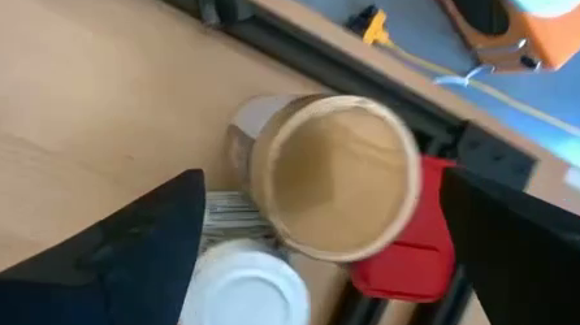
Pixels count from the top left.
(1) Would a line sliding down from the top of the photo reach the white-lidded jar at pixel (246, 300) before the tan-topped cylinder at pixel (324, 151)?
Solution: no
(2) Suppose the image is mirrored top-to-bottom; is the white-lidded jar then positioned lower in it than the tan-topped cylinder at pixel (324, 151)?
Solution: no
